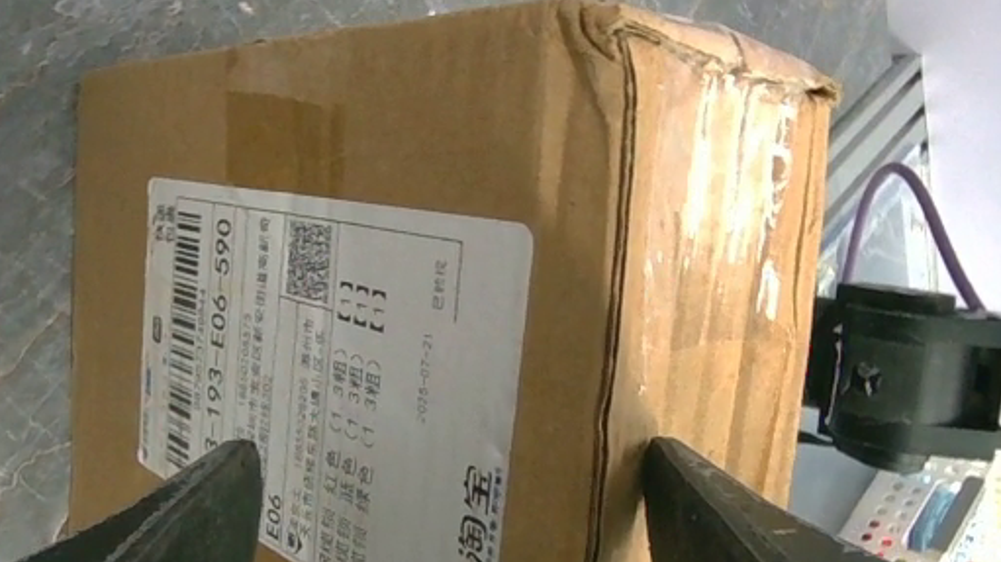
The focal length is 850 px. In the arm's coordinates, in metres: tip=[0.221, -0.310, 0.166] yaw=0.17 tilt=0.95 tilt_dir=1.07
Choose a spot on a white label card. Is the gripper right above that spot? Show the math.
White label card: at (332, 306)
Spot straight below the gripper: (447, 453)
Offset right in the picture ~ -0.005 m
Offset up in the picture ~ 0.024 m
Picture right, in the arm's axes = (cos(yaw), sin(yaw)) = (cos(0.17), sin(0.17)) = (0.986, 0.169)
Picture up, in the arm's axes = (-sin(yaw), cos(yaw)) = (-0.169, 0.986)
Move = offset right * picture right + offset up * picture up = -0.005 * (0.986, 0.169) + 0.024 * (-0.169, 0.986) = (-0.009, 0.023) m
Target = tip + move = (0.221, -0.310) + (-0.009, 0.023) = (0.212, -0.287) m
Length of the move = sqrt((-0.009)**2 + 0.023**2) = 0.025 m
Lined up (within 0.02 m)? 0.025 >= 0.02, so no
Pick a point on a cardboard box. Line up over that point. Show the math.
Cardboard box: at (557, 281)
Spot straight below the gripper: (447, 453)
Offset right in the picture ~ 0.001 m
Offset up in the picture ~ 0.032 m
Picture right, in the arm's axes = (cos(yaw), sin(yaw)) = (cos(0.17), sin(0.17)) = (0.986, 0.169)
Picture up, in the arm's axes = (-sin(yaw), cos(yaw)) = (-0.169, 0.986)
Move = offset right * picture right + offset up * picture up = 0.001 * (0.986, 0.169) + 0.032 * (-0.169, 0.986) = (-0.004, 0.032) m
Target = tip + move = (0.221, -0.310) + (-0.004, 0.032) = (0.217, -0.278) m
Length of the move = sqrt((-0.004)**2 + 0.032**2) = 0.032 m
Lined up to begin with (within 0.02 m)? 0.032 >= 0.02, so no
